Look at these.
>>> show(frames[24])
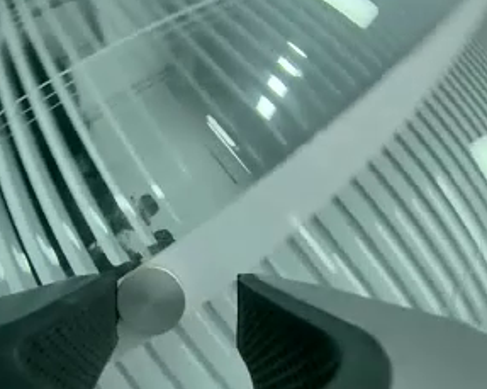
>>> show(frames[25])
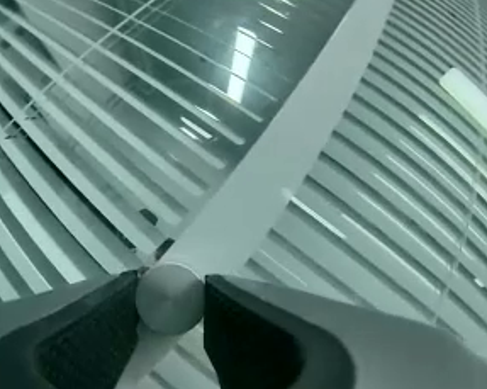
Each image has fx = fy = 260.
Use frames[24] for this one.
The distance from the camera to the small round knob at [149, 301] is 0.107 metres.
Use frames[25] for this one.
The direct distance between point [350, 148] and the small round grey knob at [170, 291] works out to 0.150 metres.
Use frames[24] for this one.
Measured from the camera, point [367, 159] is 0.156 metres away.
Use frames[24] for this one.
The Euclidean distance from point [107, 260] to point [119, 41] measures 0.179 metres.
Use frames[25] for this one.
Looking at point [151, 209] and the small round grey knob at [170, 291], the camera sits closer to the small round grey knob at [170, 291].
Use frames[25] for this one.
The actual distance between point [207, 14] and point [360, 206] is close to 0.200 metres.
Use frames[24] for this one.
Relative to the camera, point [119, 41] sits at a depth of 0.176 metres.
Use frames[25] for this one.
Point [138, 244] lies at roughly 0.150 metres from the camera.
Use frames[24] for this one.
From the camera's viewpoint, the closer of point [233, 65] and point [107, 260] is point [107, 260].
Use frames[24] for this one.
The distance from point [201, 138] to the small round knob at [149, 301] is 0.110 metres.
